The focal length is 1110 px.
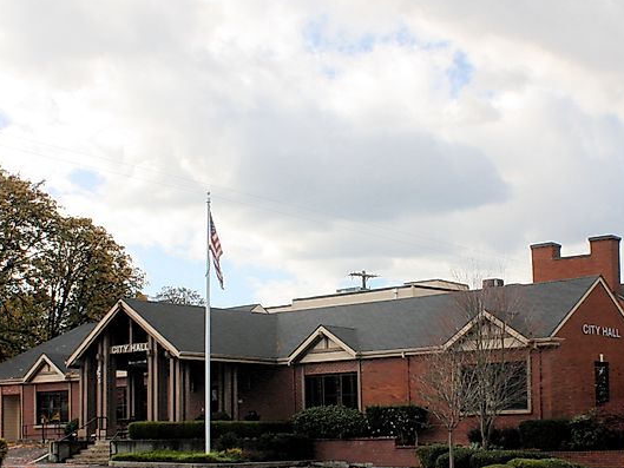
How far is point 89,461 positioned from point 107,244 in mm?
30486

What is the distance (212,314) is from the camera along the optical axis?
4798 cm

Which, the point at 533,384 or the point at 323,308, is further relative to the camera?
the point at 323,308

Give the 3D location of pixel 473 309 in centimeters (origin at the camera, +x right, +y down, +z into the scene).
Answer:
(557, 260, 3828)

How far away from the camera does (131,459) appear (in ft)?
130

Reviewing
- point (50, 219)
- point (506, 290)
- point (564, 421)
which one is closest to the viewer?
point (564, 421)

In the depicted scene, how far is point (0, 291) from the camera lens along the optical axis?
6400cm

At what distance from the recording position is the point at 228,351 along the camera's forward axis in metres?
45.0

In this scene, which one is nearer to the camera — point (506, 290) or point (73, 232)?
point (506, 290)

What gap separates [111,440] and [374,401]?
33.5 feet

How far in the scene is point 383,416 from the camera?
40.8 m

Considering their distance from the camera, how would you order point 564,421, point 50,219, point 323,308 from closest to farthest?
point 564,421, point 323,308, point 50,219

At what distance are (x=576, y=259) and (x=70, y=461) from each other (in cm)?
2353

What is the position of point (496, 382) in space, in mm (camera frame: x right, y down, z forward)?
(5797, 4682, 34962)

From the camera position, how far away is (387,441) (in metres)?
39.1

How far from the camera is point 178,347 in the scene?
1695 inches

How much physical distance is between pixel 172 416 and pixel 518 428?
13958 mm

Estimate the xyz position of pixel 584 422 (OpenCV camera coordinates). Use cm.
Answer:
(841, 582, 3421)

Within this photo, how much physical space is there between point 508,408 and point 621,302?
777cm

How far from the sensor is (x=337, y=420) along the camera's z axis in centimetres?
4188

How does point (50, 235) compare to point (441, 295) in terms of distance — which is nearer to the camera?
point (441, 295)

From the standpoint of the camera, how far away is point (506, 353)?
3911 centimetres

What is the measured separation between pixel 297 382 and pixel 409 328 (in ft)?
17.8
